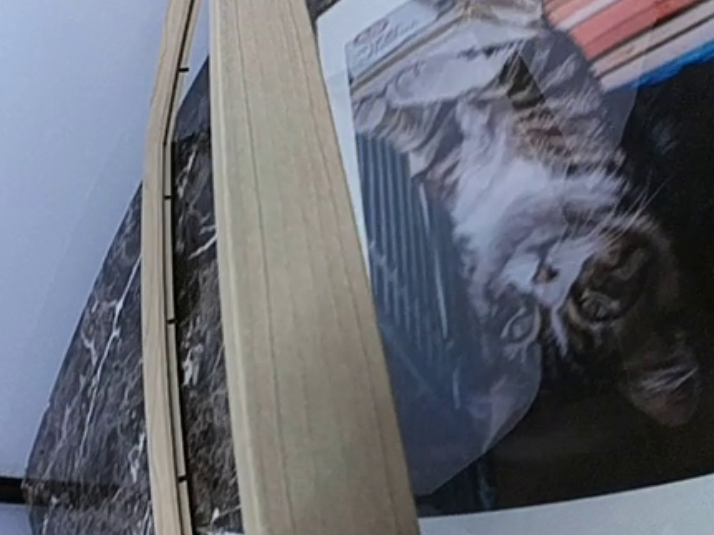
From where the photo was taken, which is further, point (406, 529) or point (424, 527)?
point (424, 527)

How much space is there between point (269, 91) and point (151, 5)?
0.48 metres

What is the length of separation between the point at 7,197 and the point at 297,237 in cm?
54.6

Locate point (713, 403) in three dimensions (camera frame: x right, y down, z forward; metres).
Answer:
(0.130, 0.048, 0.175)

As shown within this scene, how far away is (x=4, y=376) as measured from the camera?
60.2 cm

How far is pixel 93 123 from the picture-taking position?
0.54 meters

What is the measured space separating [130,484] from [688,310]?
1.427ft

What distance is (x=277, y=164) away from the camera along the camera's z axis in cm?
11.2

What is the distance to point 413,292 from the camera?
0.28 meters

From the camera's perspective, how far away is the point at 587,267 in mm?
224

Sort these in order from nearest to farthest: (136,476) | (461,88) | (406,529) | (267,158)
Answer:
(406,529), (267,158), (461,88), (136,476)

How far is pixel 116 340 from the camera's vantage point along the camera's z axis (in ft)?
1.67

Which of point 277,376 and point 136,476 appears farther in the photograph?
point 136,476

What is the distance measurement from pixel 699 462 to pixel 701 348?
42 millimetres

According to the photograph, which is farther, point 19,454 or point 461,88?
point 19,454

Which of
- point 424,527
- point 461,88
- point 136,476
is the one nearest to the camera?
point 424,527

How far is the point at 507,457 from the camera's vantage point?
0.740 feet

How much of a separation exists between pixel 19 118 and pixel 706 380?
589mm

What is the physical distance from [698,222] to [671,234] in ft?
0.04

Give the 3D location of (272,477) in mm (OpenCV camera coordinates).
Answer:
(-13, 33, 83)

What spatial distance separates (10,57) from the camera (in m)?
0.45

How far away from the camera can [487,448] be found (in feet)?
0.77

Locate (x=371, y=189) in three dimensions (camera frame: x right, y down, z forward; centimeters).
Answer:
(0.9, -4.4, 32.2)
